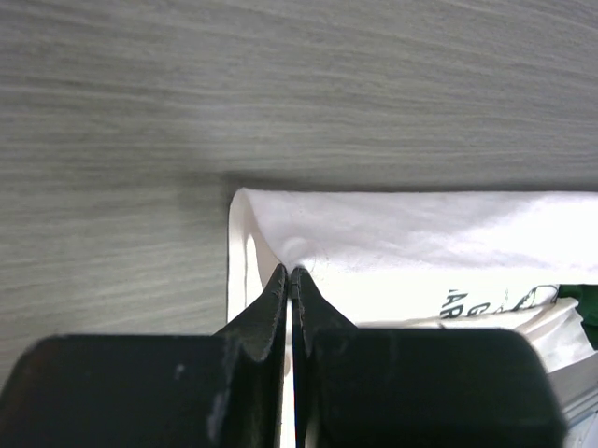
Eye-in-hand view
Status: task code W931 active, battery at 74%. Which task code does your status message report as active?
W931
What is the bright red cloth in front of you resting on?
The cloth is white, not red, and it is resting on a grey surface with a wood-grain look.
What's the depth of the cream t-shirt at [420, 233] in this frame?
Depth: 246 millimeters.
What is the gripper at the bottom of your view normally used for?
It is normally used for grasping and moving objects.
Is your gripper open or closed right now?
Your gripper looks closed, with its two dark fingertips together.
